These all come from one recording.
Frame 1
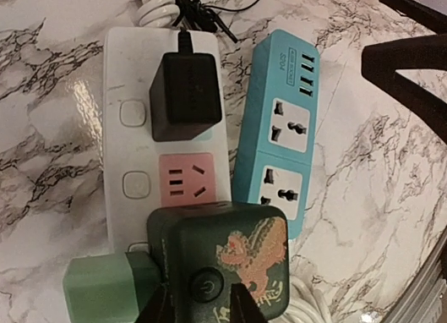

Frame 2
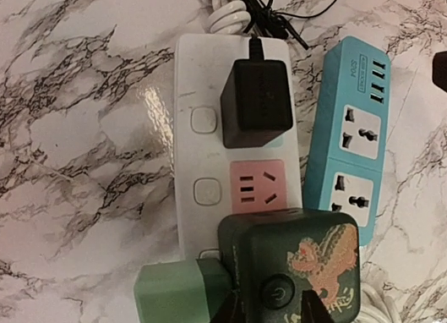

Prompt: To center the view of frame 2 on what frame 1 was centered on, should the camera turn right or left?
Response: Right.

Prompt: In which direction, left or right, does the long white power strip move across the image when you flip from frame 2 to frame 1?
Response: Left.

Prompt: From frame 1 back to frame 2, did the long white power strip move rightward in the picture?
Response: Yes.

